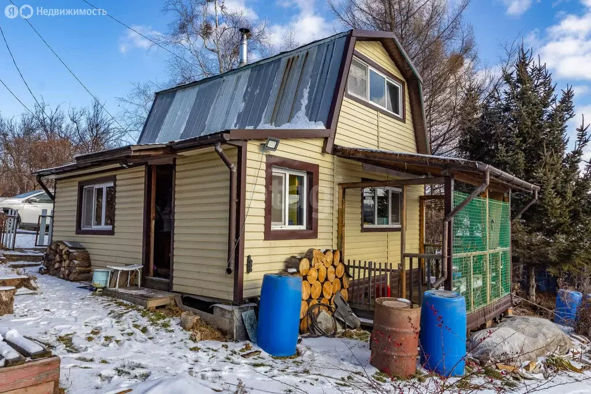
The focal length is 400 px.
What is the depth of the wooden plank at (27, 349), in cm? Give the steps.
Opposite edges: (5, 337), (44, 357)
Physical size ≈ 32.6 cm
Apparent size = √((44 - 5)² + (357 - 337)²) = 44 px
Distance from the camera = focal length · physical size / apparent size = 400 · 32.6 / 44 = 296.4 cm
